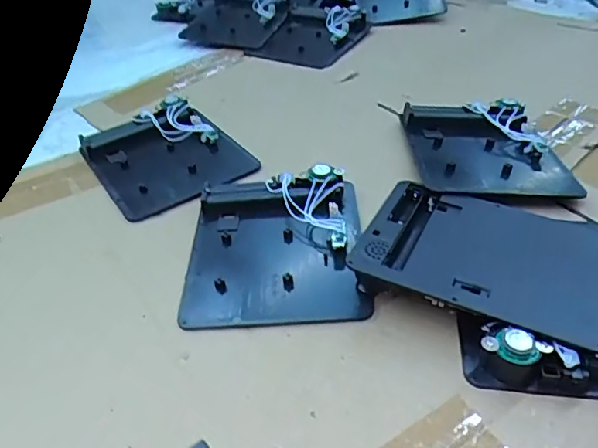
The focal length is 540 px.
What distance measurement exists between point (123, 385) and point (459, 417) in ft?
0.545

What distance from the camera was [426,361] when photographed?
279mm

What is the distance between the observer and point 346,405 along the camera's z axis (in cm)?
26.2

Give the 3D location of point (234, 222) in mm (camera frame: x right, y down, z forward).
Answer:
(-45, -1, 377)

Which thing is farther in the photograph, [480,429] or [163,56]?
[163,56]

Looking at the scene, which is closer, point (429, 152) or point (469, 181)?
point (469, 181)

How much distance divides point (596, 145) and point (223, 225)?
31.4 cm

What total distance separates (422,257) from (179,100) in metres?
0.289

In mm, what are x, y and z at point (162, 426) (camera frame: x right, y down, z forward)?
(-64, 96, 256)

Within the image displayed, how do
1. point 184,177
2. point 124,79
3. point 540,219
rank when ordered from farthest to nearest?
point 124,79, point 184,177, point 540,219

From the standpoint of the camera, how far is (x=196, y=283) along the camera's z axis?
1.087ft

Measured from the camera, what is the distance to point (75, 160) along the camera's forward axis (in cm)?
46.2

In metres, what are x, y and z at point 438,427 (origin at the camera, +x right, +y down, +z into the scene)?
(0.064, 0.094, 0.250)

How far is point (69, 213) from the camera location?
40.0 centimetres

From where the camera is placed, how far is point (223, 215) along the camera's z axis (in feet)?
1.258

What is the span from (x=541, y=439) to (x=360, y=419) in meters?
0.082

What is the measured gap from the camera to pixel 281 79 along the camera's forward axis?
1.948 feet

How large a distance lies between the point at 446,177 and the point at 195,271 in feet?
0.609

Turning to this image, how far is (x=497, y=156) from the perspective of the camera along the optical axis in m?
0.422

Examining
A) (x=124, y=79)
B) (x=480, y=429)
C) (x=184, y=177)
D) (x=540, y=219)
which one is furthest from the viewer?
(x=124, y=79)

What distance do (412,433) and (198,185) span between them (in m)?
0.239

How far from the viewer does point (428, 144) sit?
1.432 feet

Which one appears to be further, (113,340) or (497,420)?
(113,340)
